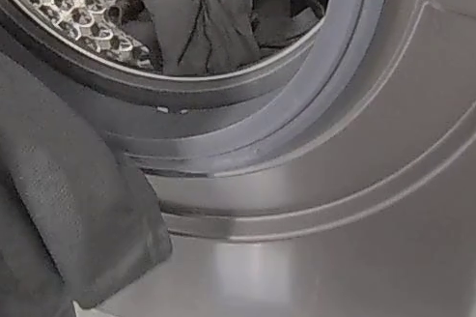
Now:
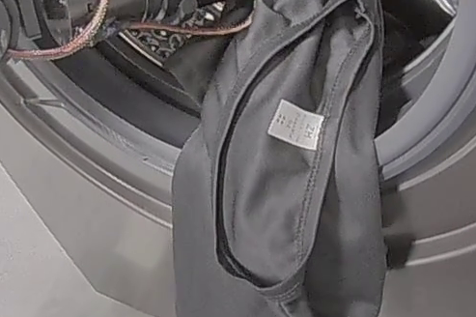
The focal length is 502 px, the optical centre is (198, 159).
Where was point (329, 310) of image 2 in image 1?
moved
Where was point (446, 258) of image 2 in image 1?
[355, 220]
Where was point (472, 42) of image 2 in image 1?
out of view
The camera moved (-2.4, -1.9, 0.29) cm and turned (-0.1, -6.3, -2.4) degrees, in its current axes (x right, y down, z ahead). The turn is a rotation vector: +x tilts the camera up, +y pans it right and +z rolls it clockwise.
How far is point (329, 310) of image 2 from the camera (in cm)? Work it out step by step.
Same point in image 1: it moved, so can't triangulate
Depth ≈ 29.9 cm
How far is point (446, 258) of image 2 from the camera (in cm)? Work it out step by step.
Same point in image 1: (355, 220)
Lens distortion: too large to triangulate
Depth ≈ 28.5 cm
